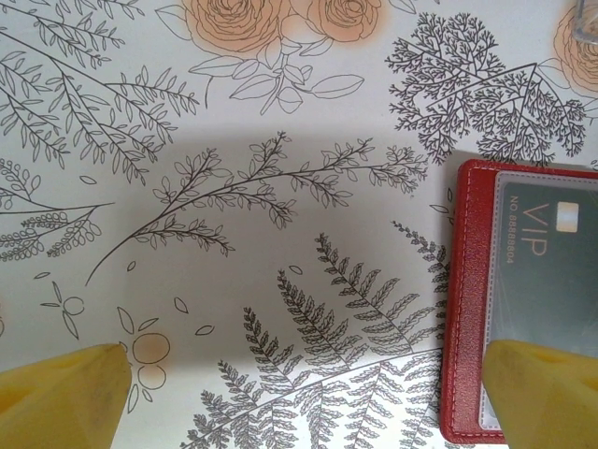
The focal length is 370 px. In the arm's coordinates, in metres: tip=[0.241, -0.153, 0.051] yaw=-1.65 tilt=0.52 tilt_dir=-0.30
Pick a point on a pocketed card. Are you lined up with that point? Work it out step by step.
Pocketed card: pixel (547, 271)
Going straight down, the gripper lands at: (294, 325)
Offset right in the picture ≈ 0.094 m
Offset up in the picture ≈ 0.018 m
Picture right, in the arm's axes = (cos(yaw), sin(yaw)) = (cos(-1.65), sin(-1.65)) = (-0.079, -0.997)
Picture up, in the arm's axes = (-sin(yaw), cos(yaw)) = (0.997, -0.079)
Move = offset right * picture right + offset up * picture up = 0.094 * (-0.079, -0.997) + 0.018 * (0.997, -0.079) = (0.011, -0.095) m
Goal = tip + move = (0.241, -0.153) + (0.011, -0.095) = (0.252, -0.248) m
Length of the move = sqrt(0.011^2 + (-0.095)^2) = 0.096 m
Lined up (within 0.02 m)? 0.096 >= 0.02, so no
